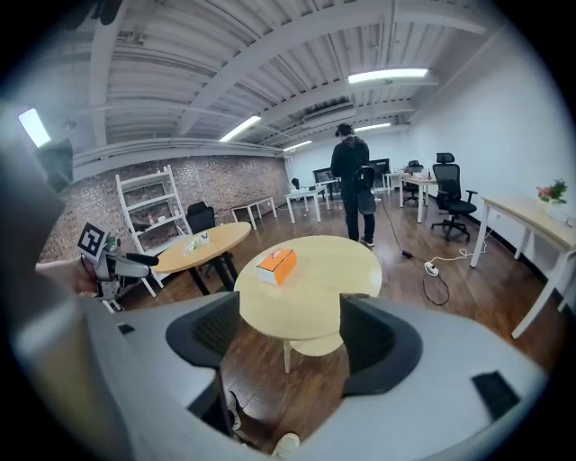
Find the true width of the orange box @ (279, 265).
98 mm

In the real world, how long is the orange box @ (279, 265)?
159 mm

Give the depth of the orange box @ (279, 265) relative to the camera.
471 mm

